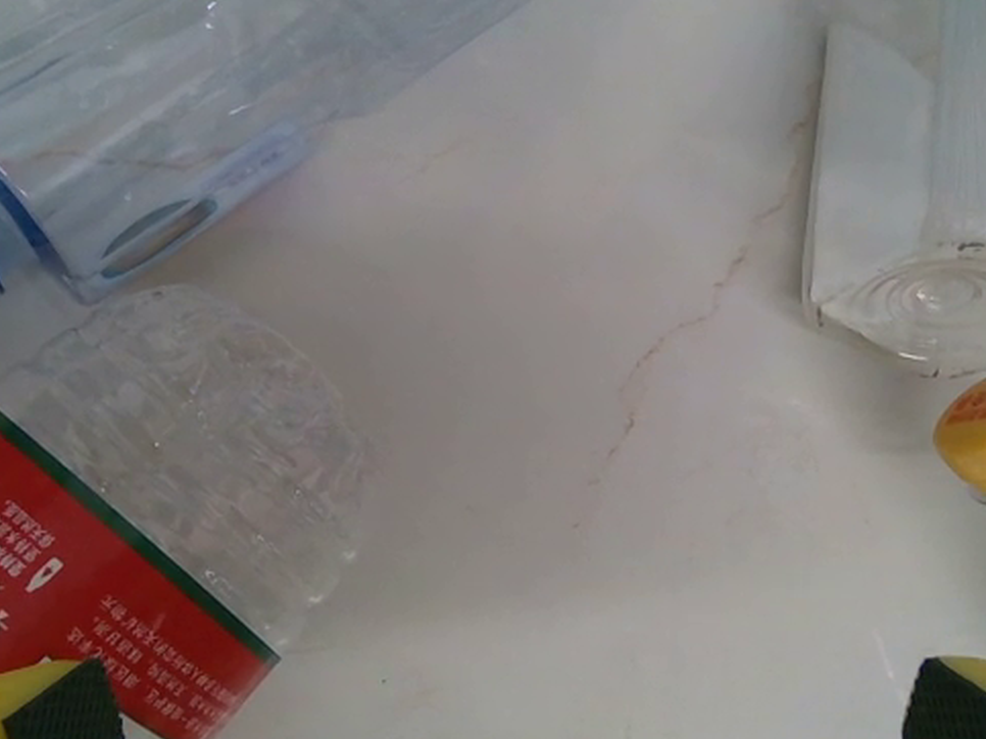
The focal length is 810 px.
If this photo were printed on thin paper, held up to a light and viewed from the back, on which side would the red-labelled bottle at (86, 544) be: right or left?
Right.
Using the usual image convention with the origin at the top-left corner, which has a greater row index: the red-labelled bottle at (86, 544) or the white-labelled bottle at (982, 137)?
The red-labelled bottle.
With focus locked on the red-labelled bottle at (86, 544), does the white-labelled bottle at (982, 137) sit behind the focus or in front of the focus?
Behind the focus.
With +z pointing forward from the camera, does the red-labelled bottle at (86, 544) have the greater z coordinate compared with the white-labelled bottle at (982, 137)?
No.
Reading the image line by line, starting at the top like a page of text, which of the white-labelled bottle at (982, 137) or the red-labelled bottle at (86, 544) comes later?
The red-labelled bottle.
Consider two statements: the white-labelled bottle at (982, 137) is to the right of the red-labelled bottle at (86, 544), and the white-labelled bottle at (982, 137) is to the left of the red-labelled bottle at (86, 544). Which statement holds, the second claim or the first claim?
The first claim.
